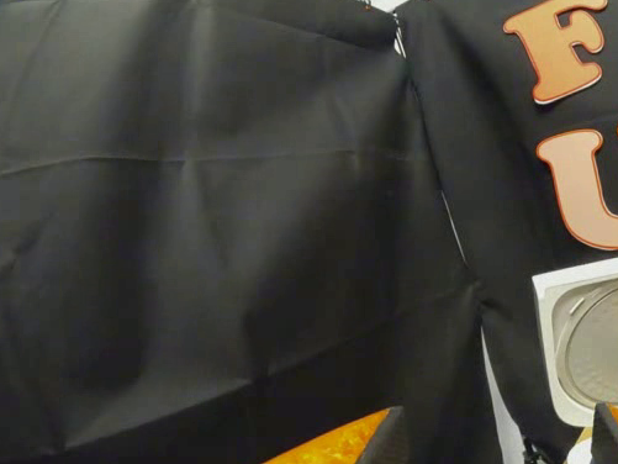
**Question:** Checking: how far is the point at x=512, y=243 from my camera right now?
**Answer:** About 87.4 cm.

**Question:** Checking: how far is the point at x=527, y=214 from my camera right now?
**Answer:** About 83.9 cm.

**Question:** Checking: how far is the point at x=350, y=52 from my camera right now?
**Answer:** About 96.5 cm.

